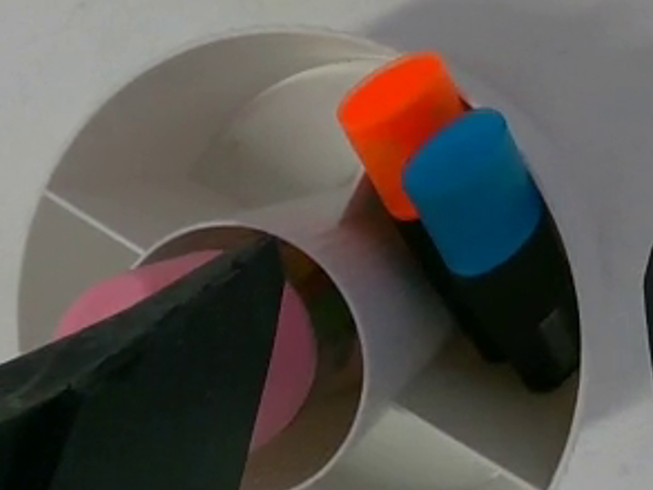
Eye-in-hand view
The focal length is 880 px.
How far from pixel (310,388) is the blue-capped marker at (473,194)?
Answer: Around 5.2 cm
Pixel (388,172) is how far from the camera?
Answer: Around 18.8 cm
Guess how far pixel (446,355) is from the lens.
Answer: Around 21.8 cm
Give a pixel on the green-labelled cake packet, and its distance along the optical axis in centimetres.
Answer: Green-labelled cake packet not found
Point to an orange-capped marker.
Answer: (402,121)
